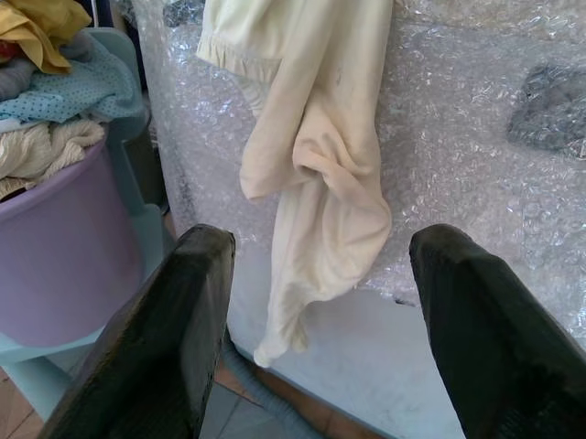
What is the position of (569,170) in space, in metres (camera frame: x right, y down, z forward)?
(0.151, -0.024, 0.200)

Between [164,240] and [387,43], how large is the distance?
623 millimetres

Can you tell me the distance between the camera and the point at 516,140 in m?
0.205

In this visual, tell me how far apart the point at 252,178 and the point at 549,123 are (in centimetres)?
17.4

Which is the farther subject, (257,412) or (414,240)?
(257,412)

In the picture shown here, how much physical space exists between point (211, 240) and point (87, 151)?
15.87 inches

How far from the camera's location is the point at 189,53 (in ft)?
0.960

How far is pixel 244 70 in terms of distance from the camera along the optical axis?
9.44 inches

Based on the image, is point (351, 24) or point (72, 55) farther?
point (72, 55)

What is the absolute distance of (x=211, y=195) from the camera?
375 mm

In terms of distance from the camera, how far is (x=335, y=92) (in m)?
0.217

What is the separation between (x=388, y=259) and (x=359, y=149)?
97 millimetres

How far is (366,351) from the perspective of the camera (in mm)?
475

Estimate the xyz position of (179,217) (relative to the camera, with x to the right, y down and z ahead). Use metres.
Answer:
(-0.140, 0.003, 0.449)

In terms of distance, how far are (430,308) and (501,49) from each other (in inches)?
6.29

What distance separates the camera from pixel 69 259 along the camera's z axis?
0.468 m

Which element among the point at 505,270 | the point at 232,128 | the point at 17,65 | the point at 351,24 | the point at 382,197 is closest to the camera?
the point at 505,270

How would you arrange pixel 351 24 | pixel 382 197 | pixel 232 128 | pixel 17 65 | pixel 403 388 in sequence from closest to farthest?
pixel 351 24 → pixel 382 197 → pixel 232 128 → pixel 17 65 → pixel 403 388

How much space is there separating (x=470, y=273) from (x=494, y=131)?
16.8 centimetres

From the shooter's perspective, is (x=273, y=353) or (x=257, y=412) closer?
(x=273, y=353)

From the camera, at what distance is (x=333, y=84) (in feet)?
0.703

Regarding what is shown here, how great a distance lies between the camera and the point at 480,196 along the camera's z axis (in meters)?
0.229

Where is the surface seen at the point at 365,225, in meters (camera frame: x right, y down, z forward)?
(0.053, 0.008, 0.270)
